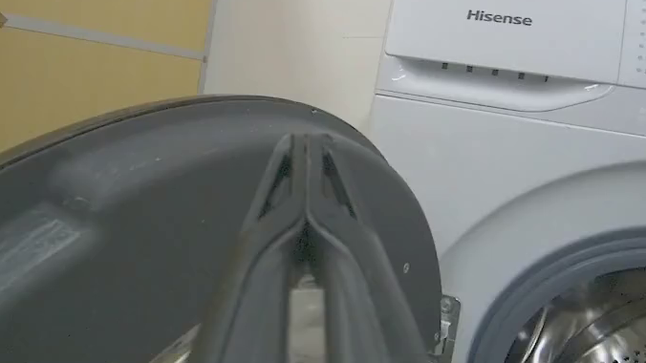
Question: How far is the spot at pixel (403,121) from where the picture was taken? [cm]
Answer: About 45.0 cm

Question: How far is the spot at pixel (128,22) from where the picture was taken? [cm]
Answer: About 84.2 cm

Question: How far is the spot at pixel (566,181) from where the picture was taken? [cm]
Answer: About 42.4 cm

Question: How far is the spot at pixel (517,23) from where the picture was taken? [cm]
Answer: About 42.5 cm

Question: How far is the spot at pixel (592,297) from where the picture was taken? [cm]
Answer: About 77.0 cm

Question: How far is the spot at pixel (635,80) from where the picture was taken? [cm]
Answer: About 39.2 cm

